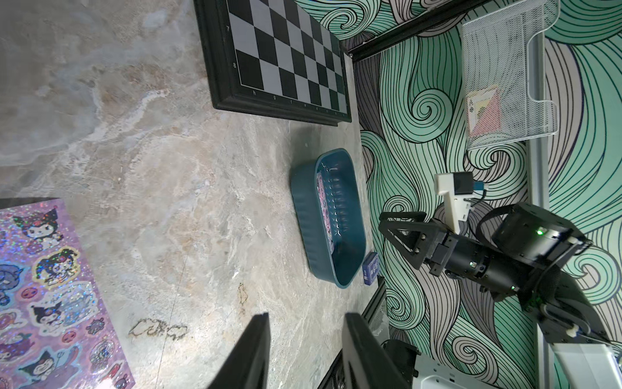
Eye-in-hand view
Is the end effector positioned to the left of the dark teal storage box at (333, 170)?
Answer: Yes
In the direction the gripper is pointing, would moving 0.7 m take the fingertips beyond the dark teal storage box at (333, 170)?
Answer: Yes
